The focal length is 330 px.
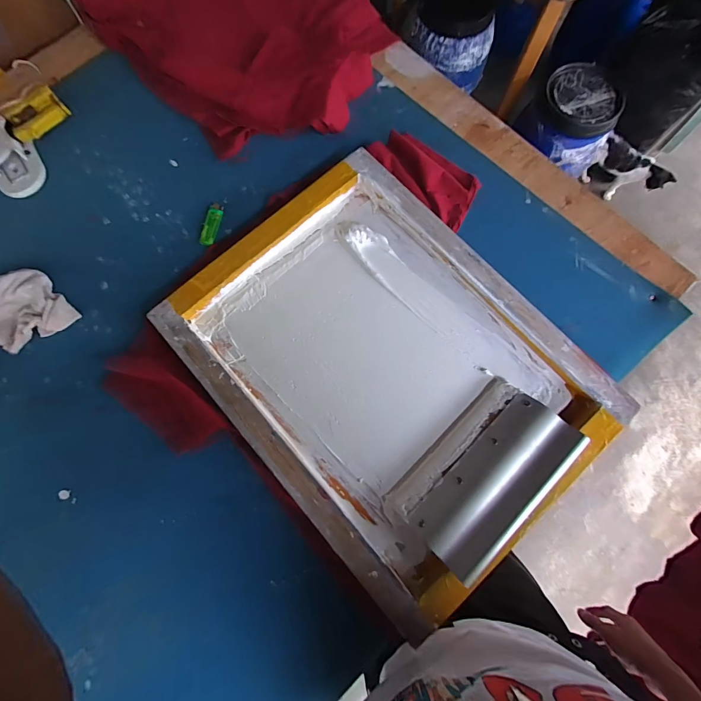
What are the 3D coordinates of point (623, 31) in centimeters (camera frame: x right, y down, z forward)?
(109.3, -127.8, 131.7)

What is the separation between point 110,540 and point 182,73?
0.800 meters

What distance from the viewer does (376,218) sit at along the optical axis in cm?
58.4

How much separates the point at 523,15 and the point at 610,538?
232.4cm

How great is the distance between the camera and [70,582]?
1.530 ft

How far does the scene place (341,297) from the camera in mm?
553

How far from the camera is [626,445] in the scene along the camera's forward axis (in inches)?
53.86

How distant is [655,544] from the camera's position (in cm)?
130.9

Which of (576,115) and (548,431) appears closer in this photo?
(548,431)

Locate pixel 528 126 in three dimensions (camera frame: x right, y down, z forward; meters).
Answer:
(0.651, -0.818, 1.200)

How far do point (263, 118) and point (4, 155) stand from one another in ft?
1.476

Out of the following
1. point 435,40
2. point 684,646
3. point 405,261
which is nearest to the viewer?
point 405,261

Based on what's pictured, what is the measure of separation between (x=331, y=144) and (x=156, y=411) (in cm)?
56.5

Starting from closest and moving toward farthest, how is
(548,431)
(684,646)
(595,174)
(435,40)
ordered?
(548,431) → (684,646) → (435,40) → (595,174)

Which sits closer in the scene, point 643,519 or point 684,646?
point 684,646

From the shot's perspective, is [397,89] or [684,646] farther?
[684,646]

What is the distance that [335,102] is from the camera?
1.972 feet

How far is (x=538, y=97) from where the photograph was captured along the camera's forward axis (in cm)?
115.3

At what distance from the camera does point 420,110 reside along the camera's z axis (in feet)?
2.080

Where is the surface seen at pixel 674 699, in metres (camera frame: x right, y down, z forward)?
(0.426, 0.459, 0.432)

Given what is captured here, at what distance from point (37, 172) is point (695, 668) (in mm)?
1749

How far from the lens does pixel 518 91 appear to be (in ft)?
3.968

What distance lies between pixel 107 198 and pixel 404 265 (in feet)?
1.825
